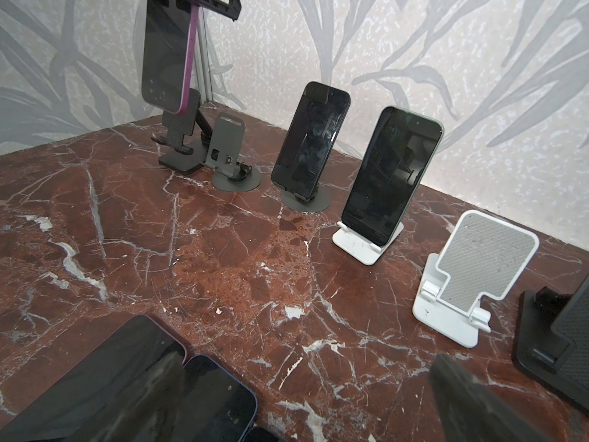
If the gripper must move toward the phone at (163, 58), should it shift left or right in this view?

left

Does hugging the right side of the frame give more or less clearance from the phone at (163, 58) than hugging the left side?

more

